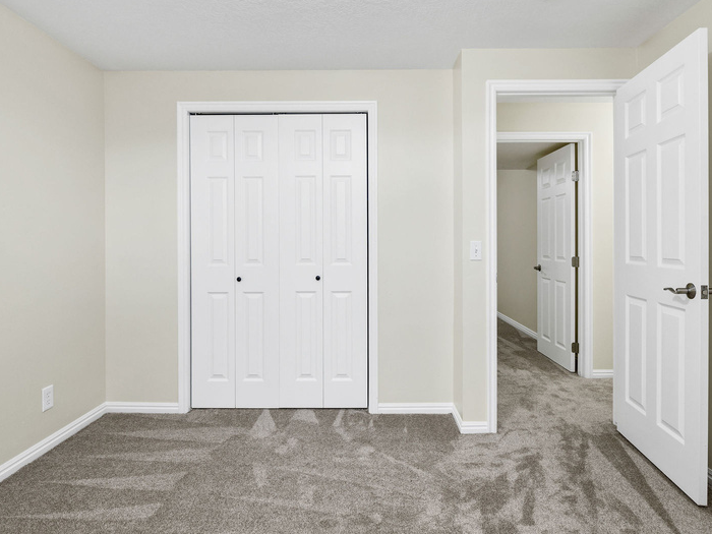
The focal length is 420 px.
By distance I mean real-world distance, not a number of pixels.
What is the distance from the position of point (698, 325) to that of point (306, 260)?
2.23 metres

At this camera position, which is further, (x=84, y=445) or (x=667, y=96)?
(x=84, y=445)

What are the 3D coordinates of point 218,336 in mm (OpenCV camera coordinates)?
(-972, 483, 3100)

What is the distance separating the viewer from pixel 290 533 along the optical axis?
5.83ft

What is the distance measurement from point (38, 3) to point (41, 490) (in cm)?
236

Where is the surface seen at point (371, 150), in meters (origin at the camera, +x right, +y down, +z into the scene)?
(0.12, -0.81, 2.86)

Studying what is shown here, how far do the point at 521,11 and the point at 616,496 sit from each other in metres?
2.38

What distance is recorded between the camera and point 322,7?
2.05m

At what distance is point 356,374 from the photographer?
306 cm

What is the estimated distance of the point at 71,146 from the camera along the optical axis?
106 inches

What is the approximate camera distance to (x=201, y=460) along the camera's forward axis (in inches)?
94.4

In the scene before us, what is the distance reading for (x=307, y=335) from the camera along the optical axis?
10.0ft

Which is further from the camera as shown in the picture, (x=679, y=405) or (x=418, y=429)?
(x=418, y=429)

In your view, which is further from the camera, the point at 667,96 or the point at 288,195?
the point at 288,195

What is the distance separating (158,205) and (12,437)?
4.99ft

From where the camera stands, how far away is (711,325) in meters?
1.98

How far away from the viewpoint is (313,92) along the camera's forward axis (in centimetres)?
288

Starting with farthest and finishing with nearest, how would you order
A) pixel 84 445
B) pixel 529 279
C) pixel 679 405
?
pixel 529 279, pixel 84 445, pixel 679 405

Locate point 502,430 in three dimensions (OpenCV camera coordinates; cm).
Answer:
(93, 102, 265)

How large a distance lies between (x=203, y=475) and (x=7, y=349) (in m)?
1.19

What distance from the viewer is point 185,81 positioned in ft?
9.59

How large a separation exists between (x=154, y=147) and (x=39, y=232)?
35.3 inches

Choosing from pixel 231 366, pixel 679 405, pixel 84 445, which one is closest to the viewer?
pixel 679 405
